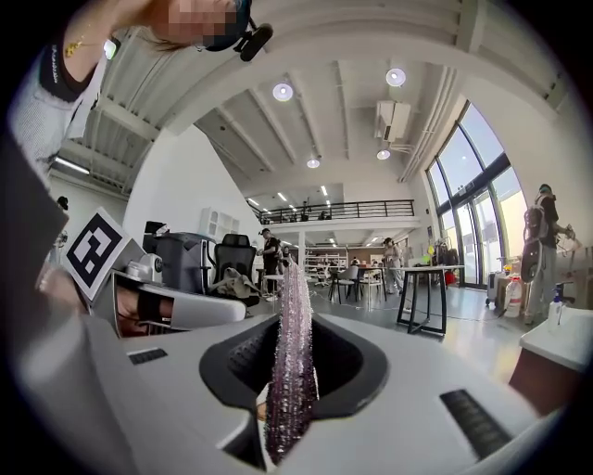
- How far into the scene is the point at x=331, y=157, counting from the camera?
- 633 cm
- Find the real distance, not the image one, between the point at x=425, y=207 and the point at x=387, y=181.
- 220 cm
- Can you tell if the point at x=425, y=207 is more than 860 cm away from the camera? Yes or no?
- no
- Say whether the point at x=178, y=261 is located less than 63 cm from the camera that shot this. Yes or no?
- no
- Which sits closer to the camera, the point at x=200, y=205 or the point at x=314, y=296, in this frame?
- the point at x=200, y=205
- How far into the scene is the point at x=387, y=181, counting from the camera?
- 568 cm
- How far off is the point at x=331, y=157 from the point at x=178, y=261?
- 739 cm
